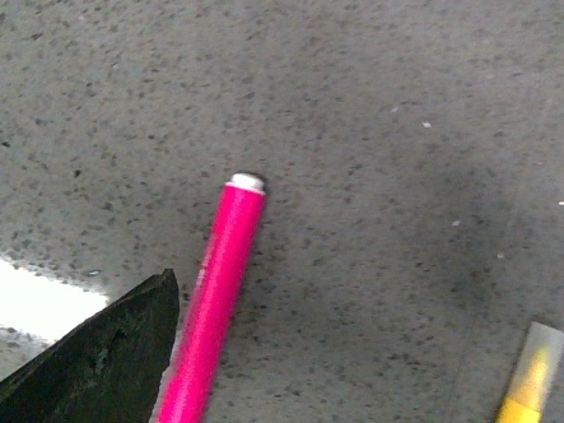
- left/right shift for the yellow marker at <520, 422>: 6.5cm right
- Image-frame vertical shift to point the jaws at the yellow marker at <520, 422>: down
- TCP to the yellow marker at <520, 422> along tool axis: 5.6cm
